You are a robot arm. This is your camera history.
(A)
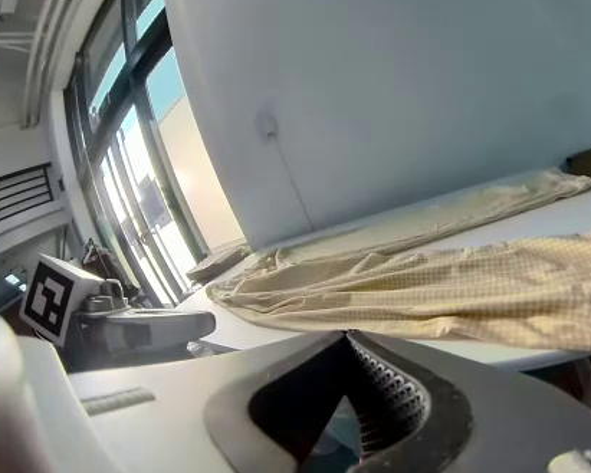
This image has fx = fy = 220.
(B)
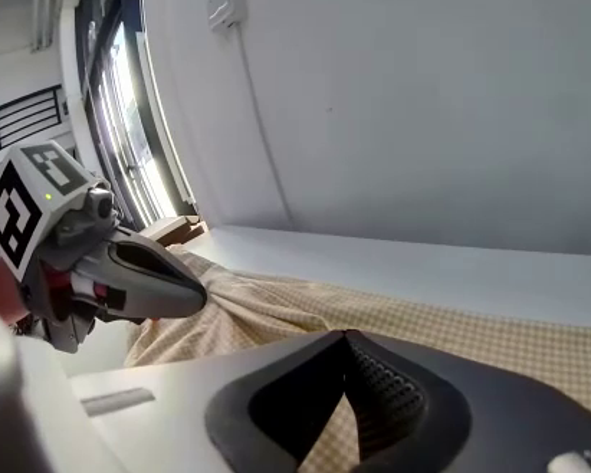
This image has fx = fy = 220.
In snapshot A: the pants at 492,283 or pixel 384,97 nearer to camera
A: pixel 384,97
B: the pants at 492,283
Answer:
B
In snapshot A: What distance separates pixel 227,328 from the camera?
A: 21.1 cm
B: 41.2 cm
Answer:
B
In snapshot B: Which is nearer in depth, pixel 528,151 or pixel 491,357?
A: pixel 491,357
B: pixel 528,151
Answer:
A
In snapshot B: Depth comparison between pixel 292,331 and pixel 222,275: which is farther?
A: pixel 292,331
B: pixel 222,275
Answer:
B
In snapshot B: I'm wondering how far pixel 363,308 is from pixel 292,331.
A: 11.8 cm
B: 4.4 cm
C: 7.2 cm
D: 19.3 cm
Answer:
C
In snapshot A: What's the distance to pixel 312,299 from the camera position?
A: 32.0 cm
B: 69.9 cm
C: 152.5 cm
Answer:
A
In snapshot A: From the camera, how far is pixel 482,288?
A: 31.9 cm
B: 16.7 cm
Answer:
B
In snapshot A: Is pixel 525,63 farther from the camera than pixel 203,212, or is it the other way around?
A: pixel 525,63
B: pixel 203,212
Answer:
B
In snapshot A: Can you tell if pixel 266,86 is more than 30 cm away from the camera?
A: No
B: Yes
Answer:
B
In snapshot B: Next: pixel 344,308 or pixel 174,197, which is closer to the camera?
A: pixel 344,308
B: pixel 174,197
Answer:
A
